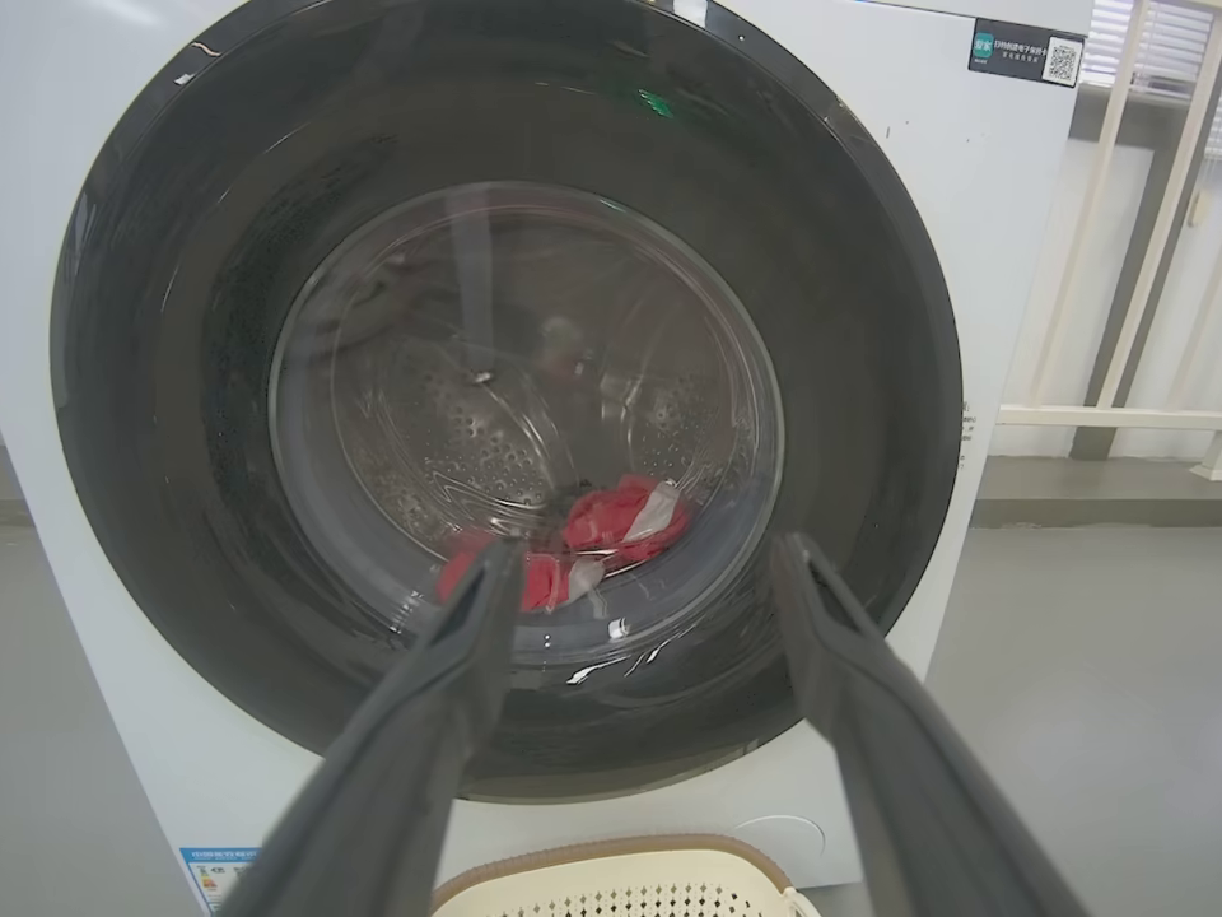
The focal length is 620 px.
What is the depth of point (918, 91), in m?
0.31
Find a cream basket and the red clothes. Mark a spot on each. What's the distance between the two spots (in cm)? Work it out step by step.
Cream basket: pixel (633, 880), depth ~ 46.8 cm
Red clothes: pixel (620, 515), depth ~ 47.6 cm
Difference in the image plane ~ 28.5 cm
Depth difference = 47.6 - 46.8 = 0.8 cm
Straight-line distance = sqrt(difference in the image plane**2 + depth difference**2) = sqrt(28.5**2 + 0.8**2) = 28.5 cm
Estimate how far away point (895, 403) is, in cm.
33.0
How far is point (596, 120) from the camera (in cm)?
27.1
